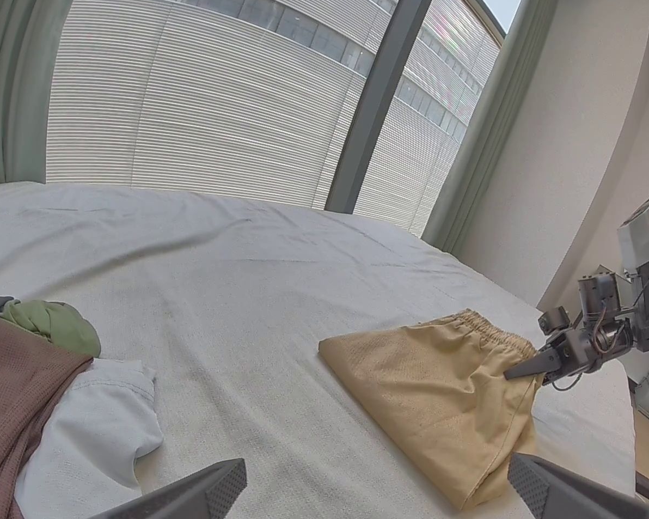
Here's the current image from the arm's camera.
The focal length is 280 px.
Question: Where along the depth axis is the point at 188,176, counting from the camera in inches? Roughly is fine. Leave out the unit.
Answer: 45

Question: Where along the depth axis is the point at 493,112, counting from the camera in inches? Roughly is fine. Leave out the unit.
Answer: 65

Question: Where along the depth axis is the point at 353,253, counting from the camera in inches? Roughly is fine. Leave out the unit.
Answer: 32

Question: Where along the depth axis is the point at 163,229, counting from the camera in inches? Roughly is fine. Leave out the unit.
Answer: 24

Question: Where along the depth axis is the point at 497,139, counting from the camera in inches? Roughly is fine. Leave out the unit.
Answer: 69

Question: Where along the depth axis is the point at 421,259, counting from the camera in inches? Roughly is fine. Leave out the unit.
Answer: 41

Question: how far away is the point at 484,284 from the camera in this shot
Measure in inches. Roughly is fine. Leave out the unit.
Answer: 41

